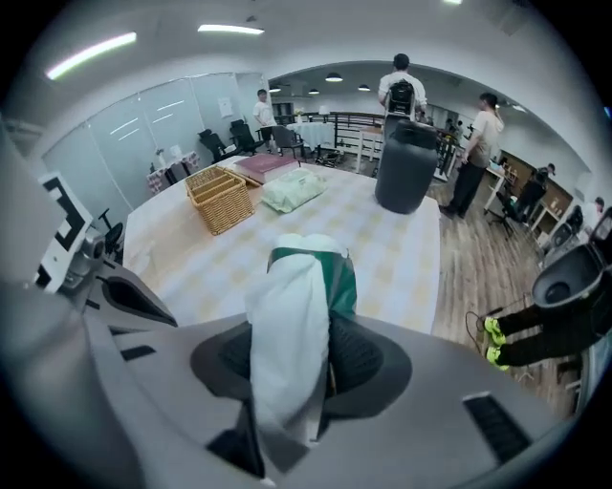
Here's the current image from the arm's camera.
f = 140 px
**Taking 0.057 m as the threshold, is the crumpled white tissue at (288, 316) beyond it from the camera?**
Yep.

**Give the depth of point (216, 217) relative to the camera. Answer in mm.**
295 mm from the camera.

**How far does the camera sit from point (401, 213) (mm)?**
Close to 330 mm.

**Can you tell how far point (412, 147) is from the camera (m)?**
Point (412, 147) sits about 0.228 m away.

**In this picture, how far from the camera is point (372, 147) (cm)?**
Depth: 246.5 cm.

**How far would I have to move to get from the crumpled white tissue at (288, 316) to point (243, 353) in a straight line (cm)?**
roughly 3.3 cm

